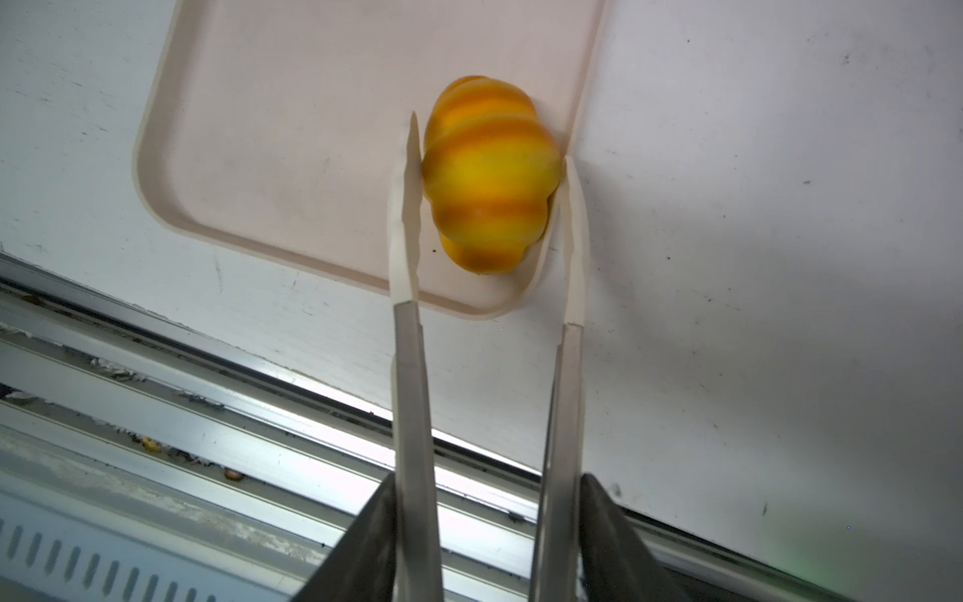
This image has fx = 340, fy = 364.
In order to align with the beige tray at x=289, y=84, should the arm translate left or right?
left

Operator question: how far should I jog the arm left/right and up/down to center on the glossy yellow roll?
right by 3 millimetres / up by 75 millimetres

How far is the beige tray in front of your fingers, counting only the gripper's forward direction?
approx. 157 millimetres

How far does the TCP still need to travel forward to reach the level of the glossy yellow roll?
approx. 84 millimetres

